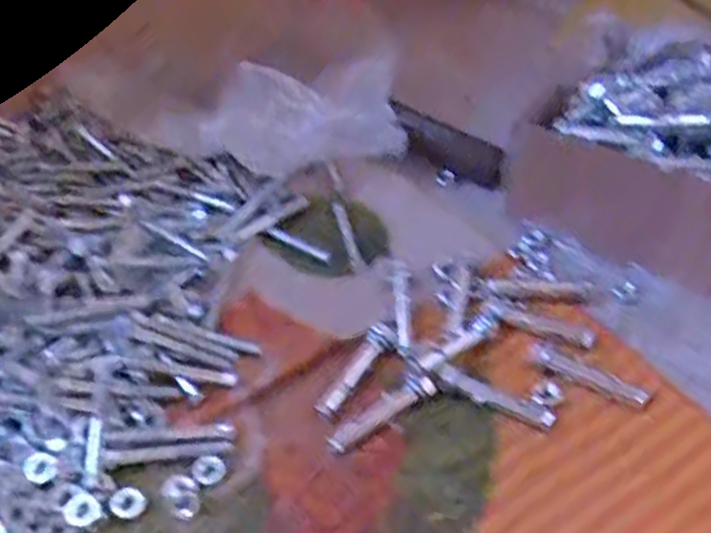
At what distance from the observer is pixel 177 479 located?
0.33 meters

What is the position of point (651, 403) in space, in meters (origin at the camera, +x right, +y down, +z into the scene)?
(0.138, 0.064, 0.338)

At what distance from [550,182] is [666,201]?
65 mm

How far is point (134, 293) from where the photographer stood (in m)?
0.38

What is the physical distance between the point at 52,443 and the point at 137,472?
42 mm

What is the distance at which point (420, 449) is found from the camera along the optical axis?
0.33m

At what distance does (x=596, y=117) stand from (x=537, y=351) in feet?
0.45

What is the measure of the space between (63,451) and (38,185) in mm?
201

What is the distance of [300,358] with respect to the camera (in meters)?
0.37

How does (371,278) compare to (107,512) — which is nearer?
(107,512)

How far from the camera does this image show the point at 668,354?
35.8 centimetres

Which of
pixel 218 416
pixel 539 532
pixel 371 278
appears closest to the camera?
pixel 539 532

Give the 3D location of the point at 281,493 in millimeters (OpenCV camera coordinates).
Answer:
(-33, 101, 323)

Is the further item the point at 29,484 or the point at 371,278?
the point at 371,278

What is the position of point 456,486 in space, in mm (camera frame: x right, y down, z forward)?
(45, 97, 320)

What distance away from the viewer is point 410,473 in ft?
1.07

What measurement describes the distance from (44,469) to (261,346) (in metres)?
0.12

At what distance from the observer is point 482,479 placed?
32.2 centimetres

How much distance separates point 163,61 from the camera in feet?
1.77

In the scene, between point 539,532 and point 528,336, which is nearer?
point 539,532

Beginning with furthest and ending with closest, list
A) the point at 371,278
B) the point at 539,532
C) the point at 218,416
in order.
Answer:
the point at 371,278 → the point at 218,416 → the point at 539,532

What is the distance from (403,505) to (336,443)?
41mm

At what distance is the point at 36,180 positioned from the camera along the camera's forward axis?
1.523 feet
